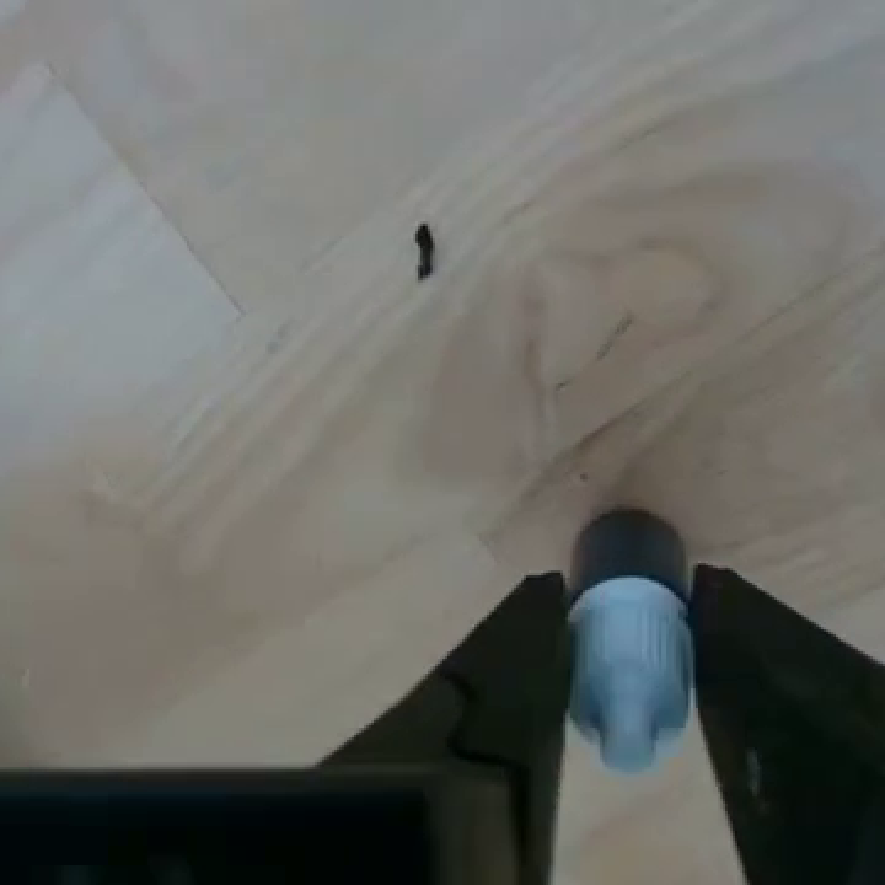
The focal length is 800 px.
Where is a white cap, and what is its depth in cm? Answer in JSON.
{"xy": [625, 618], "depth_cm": 9.7}
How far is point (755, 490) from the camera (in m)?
0.127
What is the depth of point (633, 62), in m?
0.110
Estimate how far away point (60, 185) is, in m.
0.122
